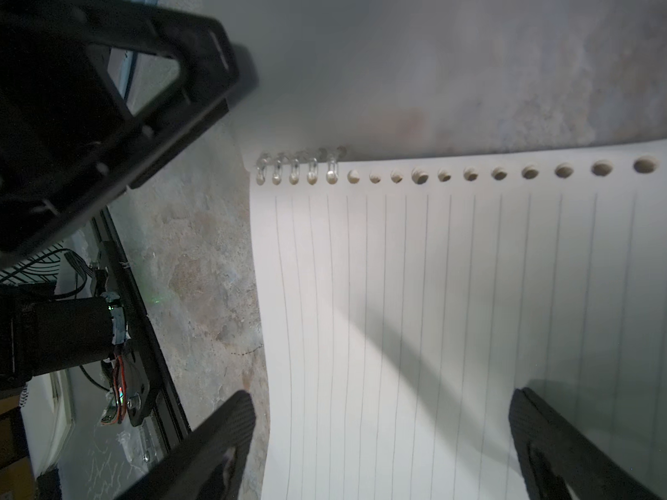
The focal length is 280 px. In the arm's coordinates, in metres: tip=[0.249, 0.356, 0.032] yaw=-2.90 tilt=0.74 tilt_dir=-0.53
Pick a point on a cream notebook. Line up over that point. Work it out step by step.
Cream notebook: pixel (573, 275)
Spot straight below the gripper: (414, 375)
Offset right in the image ~ 0.056 m
Offset up in the image ~ 0.043 m
Image right, in the arm's axes = (cos(yaw), sin(yaw)) = (cos(-2.90), sin(-2.90)) = (-0.971, -0.239)
Image up, in the arm's axes = (-sin(yaw), cos(yaw)) = (0.239, -0.971)
Move = offset right * image right + offset up * image up = 0.056 * (-0.971, -0.239) + 0.043 * (0.239, -0.971) = (-0.044, -0.055) m
Target = tip + move = (0.249, 0.356) + (-0.044, -0.055) = (0.205, 0.301) m
Length of the move = sqrt((-0.044)**2 + (-0.055)**2) = 0.070 m
Lined up to begin with (within 0.02 m)? 0.070 >= 0.02, so no
